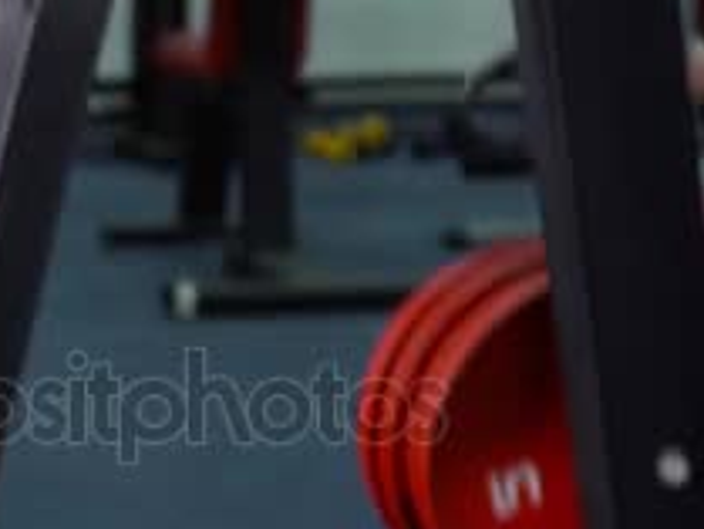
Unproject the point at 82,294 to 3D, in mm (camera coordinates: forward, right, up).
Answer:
(3797, -410, -47)

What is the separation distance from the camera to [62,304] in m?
3.73

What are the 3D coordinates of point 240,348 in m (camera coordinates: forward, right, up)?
(3.53, -0.16, -0.12)

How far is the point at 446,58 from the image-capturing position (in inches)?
221

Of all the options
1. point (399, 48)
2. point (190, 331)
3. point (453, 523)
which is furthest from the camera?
point (399, 48)

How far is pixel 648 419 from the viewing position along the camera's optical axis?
1405mm

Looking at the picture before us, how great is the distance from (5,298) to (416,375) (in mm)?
426

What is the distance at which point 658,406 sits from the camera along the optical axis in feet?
4.62

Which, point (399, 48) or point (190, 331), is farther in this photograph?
point (399, 48)

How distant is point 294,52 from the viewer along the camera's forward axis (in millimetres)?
3810

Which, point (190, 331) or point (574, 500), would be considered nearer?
point (574, 500)

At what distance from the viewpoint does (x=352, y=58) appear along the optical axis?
18.2 ft

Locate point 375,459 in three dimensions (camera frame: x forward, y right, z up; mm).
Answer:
(1627, 15, -126)

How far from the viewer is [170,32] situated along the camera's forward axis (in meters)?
4.72

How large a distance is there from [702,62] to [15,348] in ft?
3.27

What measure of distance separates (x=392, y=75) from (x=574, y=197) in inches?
166

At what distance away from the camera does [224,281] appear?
12.4ft

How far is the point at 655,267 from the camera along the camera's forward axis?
4.61 ft

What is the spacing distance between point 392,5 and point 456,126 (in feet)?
2.07

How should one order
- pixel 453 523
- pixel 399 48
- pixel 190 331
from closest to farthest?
pixel 453 523 < pixel 190 331 < pixel 399 48

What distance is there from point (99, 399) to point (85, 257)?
80 cm

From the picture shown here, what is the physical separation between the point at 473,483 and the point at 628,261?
279 mm
